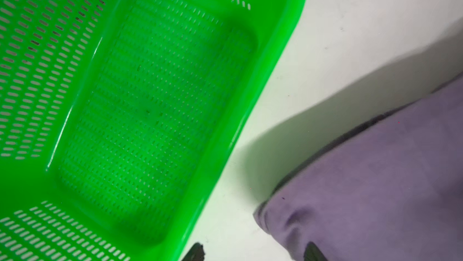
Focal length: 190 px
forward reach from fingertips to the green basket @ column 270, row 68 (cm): 8.2
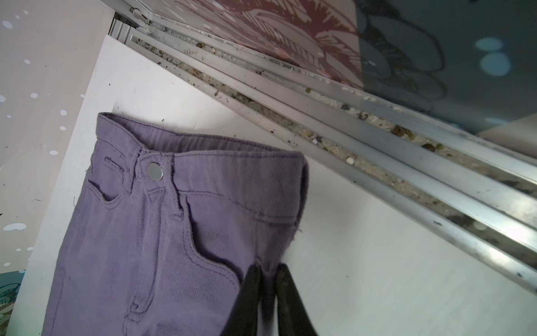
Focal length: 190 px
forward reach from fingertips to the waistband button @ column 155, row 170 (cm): 10.3
